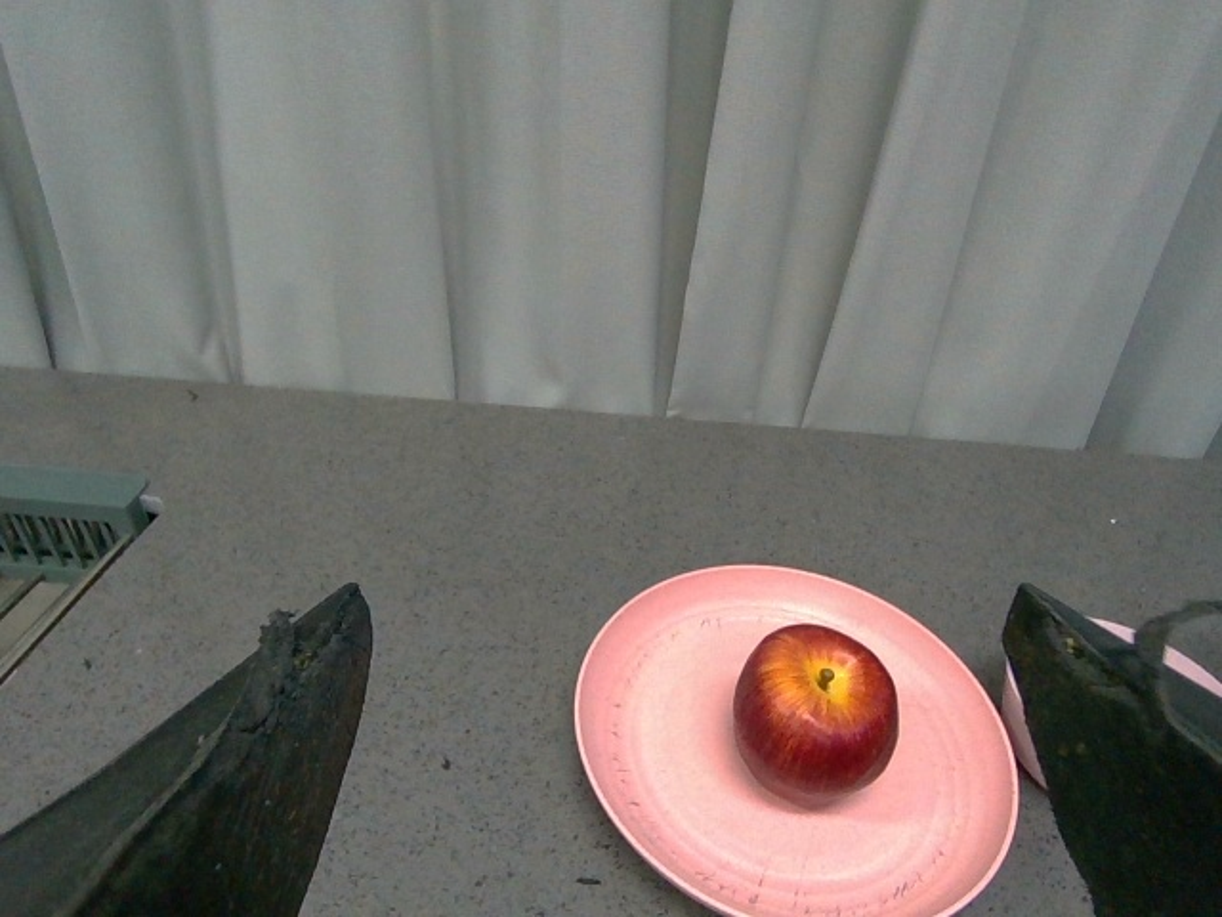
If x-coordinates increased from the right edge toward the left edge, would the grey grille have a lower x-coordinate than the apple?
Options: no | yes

no

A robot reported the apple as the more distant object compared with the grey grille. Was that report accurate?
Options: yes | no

no

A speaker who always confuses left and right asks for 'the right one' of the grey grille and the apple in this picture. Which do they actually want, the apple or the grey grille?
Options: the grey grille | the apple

the grey grille

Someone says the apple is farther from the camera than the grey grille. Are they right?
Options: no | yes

no

